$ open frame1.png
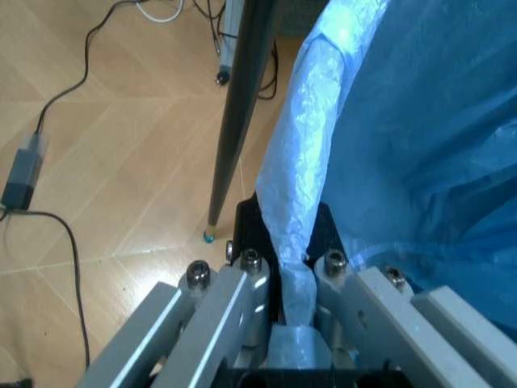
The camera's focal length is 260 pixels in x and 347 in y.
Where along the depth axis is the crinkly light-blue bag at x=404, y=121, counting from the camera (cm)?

Approximately 18.2cm

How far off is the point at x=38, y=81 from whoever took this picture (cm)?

Approximately 83.7cm

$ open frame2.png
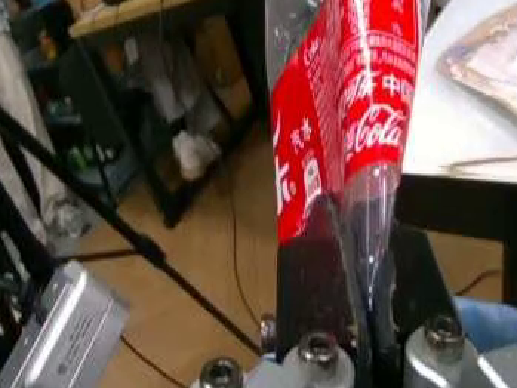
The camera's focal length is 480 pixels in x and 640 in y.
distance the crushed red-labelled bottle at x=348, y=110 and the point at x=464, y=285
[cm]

Approximately 126.6cm

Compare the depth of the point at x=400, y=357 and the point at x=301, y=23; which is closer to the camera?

The point at x=400, y=357

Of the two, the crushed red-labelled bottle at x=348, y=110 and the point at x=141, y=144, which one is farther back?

The point at x=141, y=144

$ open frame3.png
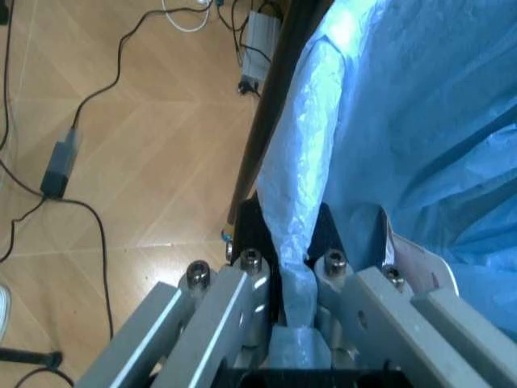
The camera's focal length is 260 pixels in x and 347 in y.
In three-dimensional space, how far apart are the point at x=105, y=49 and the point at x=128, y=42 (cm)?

Approximately 8.4cm

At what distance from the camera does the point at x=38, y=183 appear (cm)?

Approximately 79.5cm

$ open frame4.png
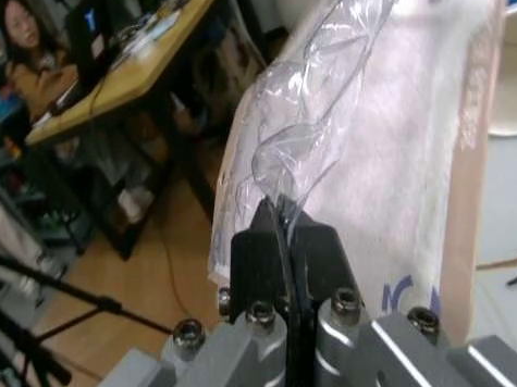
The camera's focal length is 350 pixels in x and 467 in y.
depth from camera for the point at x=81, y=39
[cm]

Approximately 145.7cm

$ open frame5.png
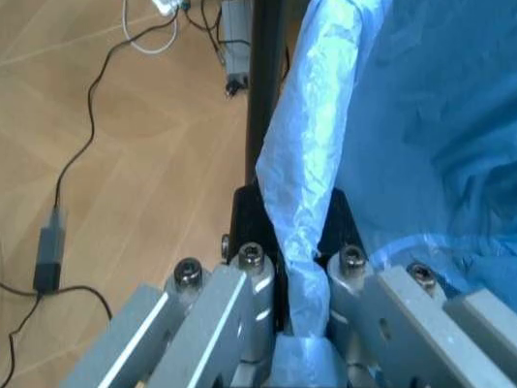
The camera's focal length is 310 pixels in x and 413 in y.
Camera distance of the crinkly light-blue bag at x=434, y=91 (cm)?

Approximately 17.5cm

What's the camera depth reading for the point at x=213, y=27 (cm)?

Approximately 113.2cm

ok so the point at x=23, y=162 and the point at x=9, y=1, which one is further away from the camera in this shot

The point at x=9, y=1

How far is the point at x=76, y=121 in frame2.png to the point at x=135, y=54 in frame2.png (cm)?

Approximately 68.9cm

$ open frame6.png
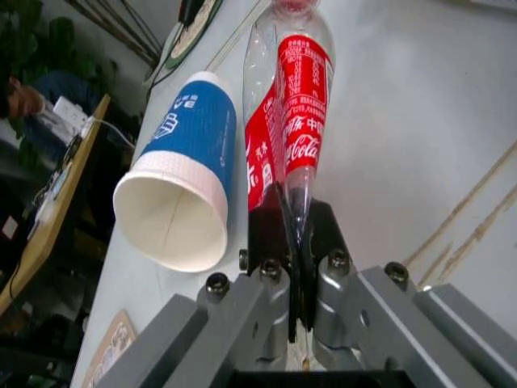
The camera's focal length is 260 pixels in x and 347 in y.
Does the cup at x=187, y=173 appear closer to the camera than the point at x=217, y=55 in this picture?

Yes

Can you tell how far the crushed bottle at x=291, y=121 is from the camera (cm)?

Approximately 12.8cm

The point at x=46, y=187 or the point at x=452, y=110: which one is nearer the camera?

The point at x=452, y=110

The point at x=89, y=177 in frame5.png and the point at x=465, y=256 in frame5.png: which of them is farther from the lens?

The point at x=89, y=177 in frame5.png

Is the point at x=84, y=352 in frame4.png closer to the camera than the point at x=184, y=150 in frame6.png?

No

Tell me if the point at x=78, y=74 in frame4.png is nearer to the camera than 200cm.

Yes

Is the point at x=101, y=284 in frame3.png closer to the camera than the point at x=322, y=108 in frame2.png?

No

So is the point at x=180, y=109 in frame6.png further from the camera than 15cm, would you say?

Yes

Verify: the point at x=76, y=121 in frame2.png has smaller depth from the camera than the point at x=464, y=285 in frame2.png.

No

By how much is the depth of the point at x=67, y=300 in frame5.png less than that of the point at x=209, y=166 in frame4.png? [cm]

131.0cm

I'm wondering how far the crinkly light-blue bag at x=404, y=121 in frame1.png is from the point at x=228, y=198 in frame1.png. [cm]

Approximately 70.0cm

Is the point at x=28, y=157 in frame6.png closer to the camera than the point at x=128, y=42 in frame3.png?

No

